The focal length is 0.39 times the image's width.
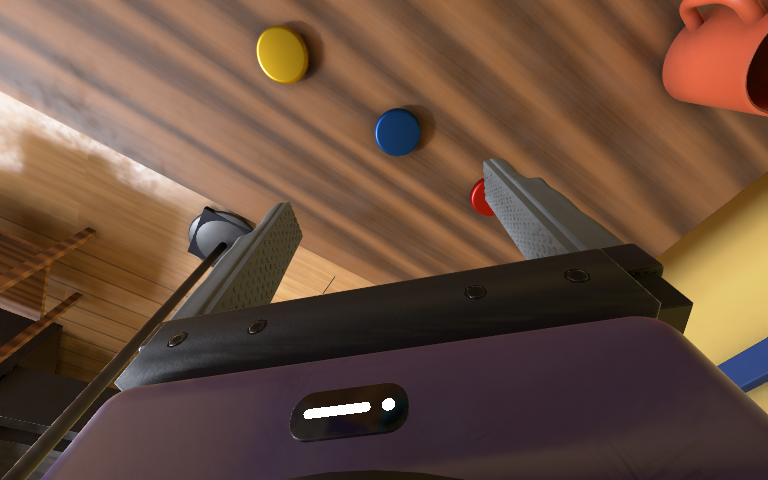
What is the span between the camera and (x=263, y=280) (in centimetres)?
14.0

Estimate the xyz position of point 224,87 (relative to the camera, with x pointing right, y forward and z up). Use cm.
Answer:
(-17.1, 34.1, 16.4)

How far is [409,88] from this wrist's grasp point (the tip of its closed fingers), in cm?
20.9

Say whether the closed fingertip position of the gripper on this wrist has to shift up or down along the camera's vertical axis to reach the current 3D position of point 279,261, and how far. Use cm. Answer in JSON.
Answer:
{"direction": "down", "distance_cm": 3.3}

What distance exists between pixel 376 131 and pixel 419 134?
1.89 inches

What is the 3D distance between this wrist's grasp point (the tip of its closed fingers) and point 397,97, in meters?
0.207

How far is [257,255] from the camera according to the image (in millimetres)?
139

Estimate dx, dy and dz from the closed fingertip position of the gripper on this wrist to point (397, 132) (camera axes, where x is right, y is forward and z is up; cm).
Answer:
(1.3, 16.8, 9.7)

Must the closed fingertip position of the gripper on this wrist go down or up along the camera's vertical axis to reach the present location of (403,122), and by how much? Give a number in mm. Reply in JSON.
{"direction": "up", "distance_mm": 106}

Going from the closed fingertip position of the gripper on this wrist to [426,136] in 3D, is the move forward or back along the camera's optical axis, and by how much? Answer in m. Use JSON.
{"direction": "forward", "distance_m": 0.179}

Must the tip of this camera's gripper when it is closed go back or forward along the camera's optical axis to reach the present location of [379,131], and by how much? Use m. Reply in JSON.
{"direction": "forward", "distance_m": 0.168}

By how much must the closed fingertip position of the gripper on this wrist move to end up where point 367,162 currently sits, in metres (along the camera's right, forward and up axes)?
(-0.022, 0.195, 0.070)

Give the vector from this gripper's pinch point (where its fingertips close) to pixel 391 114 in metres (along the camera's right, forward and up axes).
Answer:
(0.006, 0.159, 0.113)

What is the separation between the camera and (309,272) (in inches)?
59.92

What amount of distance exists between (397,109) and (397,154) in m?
0.048

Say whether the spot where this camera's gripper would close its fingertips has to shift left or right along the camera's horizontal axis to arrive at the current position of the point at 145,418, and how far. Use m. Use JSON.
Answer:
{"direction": "left", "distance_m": 0.045}

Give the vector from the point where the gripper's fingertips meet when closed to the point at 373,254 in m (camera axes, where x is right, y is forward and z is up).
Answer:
(-0.017, 0.259, -0.043)

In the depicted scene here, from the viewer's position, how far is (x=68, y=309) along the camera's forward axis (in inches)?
61.16

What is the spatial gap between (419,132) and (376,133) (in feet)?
0.157

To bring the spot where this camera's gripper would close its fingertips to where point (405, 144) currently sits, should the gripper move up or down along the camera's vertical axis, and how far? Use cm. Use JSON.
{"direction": "up", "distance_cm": 8.5}
